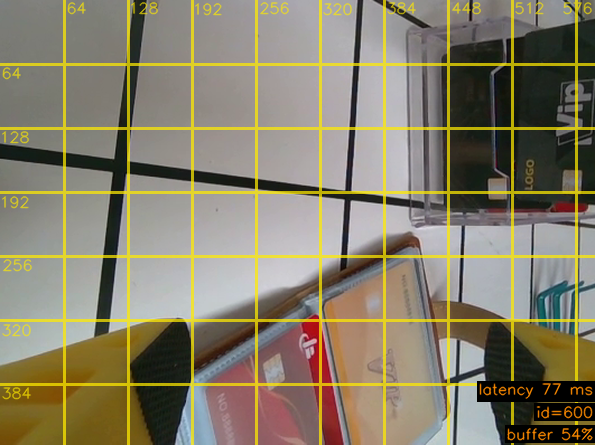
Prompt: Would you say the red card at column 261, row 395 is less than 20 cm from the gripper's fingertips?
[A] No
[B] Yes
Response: [B] Yes

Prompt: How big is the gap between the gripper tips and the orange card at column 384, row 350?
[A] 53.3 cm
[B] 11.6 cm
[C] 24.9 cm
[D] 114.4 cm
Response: [B] 11.6 cm

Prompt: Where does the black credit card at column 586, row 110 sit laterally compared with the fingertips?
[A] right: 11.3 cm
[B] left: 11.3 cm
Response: [A] right: 11.3 cm

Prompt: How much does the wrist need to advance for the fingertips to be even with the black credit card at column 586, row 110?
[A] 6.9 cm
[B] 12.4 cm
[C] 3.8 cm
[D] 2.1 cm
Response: [B] 12.4 cm

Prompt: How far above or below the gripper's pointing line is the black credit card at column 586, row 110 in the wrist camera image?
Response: up: 1.2 cm

